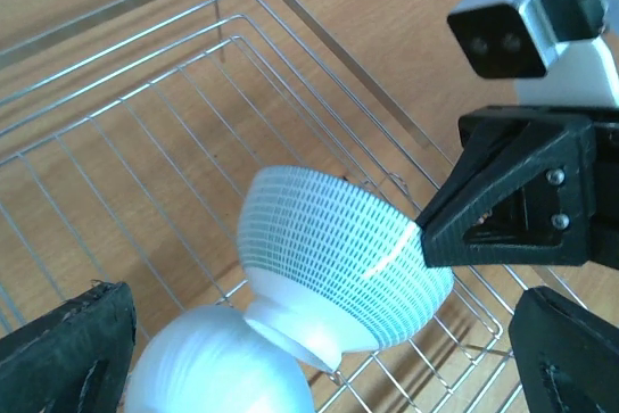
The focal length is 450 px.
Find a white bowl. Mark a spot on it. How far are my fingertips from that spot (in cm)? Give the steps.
Where the fingertips would meet: at (322, 310), depth ≈ 9.5 cm
White bowl: at (341, 281), depth ≈ 17.8 cm
Forward = object depth - fingertip depth = 17.8 - 9.5 = 8.3 cm
Right of the fingertips ≈ 0.8 cm
Down from the fingertips ≈ 1.8 cm
Distance = sqrt(forward^2 + right^2 + down^2) = sqrt(8.3^2 + 0.8^2 + 1.8^2) = 8.5 cm
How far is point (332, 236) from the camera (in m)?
0.180
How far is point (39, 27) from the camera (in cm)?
43.0
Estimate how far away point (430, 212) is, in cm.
19.0
